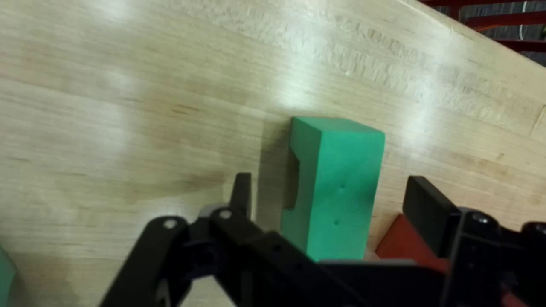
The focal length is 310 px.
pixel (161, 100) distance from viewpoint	15.3 centimeters
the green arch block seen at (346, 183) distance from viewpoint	14.9 centimeters
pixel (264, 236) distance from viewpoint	9.6 centimeters
